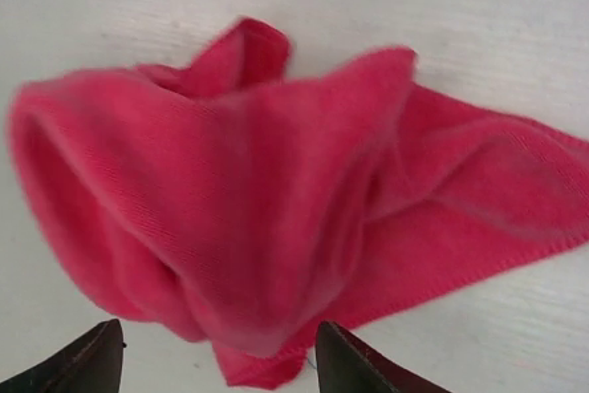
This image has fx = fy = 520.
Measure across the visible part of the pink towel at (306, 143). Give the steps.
Physical span ≈ 16.5 cm
Endpoints: (248, 19), (386, 313)
Span in pixels = sqrt((386 - 248)^2 + (313 - 19)^2) = 325 px
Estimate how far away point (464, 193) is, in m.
0.241
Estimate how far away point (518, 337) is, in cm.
25.8
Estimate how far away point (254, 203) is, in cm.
20.6
